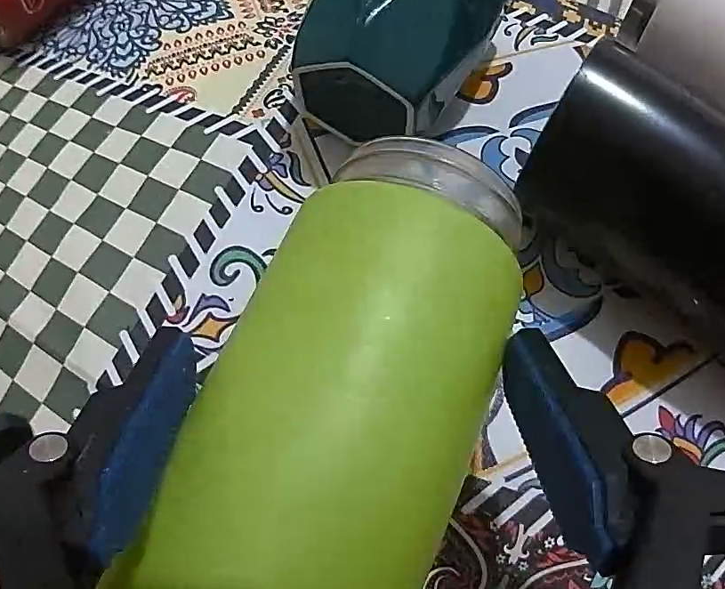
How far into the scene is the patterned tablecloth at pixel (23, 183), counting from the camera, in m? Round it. approx. 0.18 meters
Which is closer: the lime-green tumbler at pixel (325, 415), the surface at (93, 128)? the lime-green tumbler at pixel (325, 415)
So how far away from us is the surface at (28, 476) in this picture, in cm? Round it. approx. 7 centimeters
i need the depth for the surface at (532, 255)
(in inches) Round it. approx. 7 inches
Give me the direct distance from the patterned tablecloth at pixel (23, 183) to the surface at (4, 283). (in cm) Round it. approx. 4 centimeters
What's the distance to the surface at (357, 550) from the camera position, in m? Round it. approx. 0.09 meters
